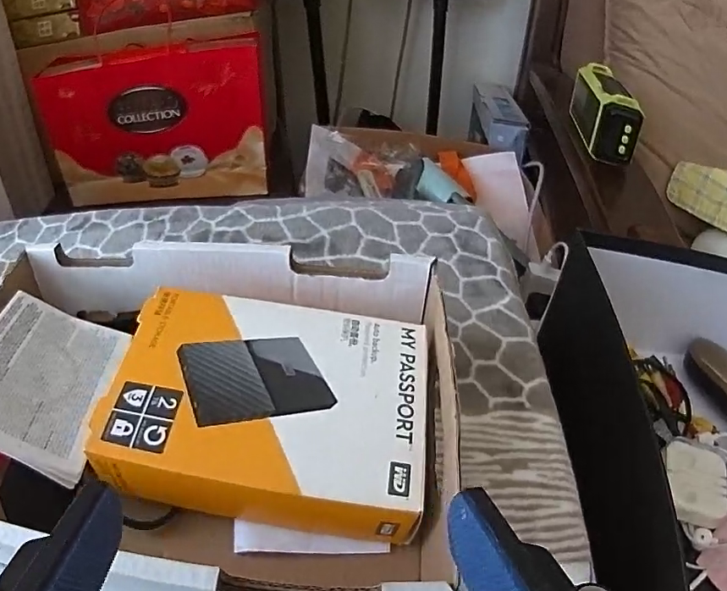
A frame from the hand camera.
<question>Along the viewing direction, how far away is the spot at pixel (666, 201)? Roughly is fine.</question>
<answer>75 cm</answer>
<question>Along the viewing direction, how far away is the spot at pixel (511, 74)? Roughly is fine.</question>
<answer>105 cm</answer>
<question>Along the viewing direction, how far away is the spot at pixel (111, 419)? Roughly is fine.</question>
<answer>20 cm</answer>
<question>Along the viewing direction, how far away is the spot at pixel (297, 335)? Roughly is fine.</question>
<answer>24 cm</answer>
